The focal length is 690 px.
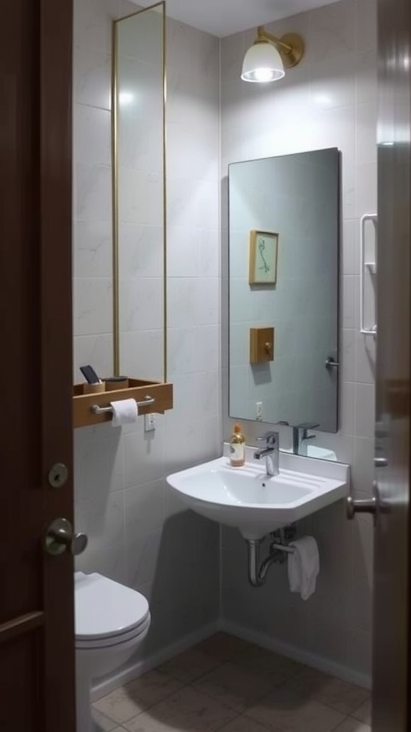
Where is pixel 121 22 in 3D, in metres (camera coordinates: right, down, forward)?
(-0.31, -1.25, 2.52)

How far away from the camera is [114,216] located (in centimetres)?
256

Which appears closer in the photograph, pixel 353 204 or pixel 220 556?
pixel 353 204

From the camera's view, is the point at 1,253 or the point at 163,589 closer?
the point at 1,253

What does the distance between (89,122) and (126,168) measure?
22 cm

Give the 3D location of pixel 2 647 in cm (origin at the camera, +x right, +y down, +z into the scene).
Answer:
(-43, 59, 145)

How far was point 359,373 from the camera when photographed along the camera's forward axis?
266cm

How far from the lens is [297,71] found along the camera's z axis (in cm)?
274

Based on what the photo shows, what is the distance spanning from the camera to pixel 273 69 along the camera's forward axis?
2.52 m

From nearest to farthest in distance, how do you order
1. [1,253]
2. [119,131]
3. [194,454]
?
1. [1,253]
2. [119,131]
3. [194,454]

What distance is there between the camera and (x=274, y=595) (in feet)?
9.88

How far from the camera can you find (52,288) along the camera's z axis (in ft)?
4.92

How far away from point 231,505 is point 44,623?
3.43 ft

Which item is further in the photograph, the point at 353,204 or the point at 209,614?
the point at 209,614

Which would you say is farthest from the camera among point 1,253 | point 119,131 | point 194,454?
point 194,454

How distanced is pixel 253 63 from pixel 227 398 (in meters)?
1.38

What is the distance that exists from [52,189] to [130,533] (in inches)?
64.8

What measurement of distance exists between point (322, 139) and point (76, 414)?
1426 millimetres

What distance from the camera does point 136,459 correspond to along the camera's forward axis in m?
2.75

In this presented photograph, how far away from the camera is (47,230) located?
4.85 feet

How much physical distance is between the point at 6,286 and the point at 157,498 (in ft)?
5.33

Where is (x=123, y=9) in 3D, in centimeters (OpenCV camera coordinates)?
(-30, -131, 255)

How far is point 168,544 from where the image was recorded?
2948 mm
